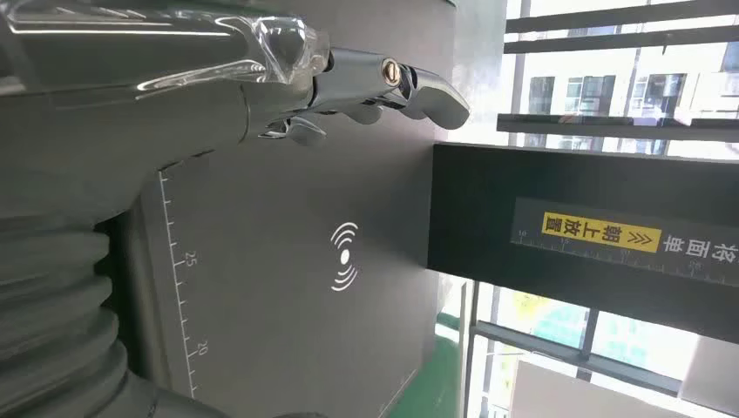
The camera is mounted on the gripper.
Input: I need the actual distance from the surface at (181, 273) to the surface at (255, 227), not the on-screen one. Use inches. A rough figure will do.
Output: about 2 in
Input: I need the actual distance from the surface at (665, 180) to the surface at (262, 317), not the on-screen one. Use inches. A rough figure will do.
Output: about 13 in
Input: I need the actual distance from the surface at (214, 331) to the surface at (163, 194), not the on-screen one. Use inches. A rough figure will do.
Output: about 3 in
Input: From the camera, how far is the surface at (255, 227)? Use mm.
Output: about 217 mm
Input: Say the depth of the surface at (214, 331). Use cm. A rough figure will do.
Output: about 20 cm
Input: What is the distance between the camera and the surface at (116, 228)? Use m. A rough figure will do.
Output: about 0.15 m
